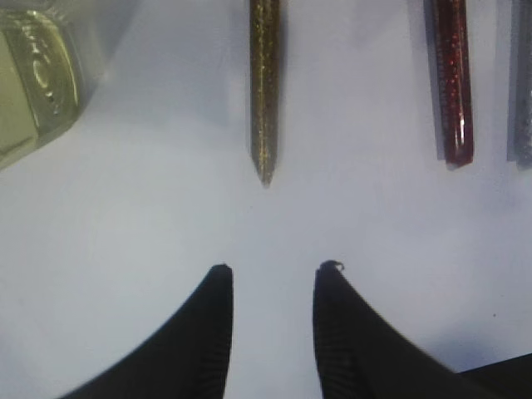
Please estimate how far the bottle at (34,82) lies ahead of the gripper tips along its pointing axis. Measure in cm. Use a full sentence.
The gripper's remaining advance to be level with the bottle at (34,82) is 7.4 cm.
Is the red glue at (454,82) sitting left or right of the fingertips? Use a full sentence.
Horizontally, the red glue at (454,82) is offset from the gripper to the right.
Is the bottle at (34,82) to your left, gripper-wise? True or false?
True
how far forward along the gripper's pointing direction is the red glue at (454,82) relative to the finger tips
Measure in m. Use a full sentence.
The remaining forward travel before the fingers are even with the red glue at (454,82) is 0.104 m.
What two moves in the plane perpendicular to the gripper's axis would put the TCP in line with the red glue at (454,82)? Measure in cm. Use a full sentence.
The in-plane displacement from the gripper axis to the red glue at (454,82) amounts to 8.8 cm to the right and 4.8 cm up.
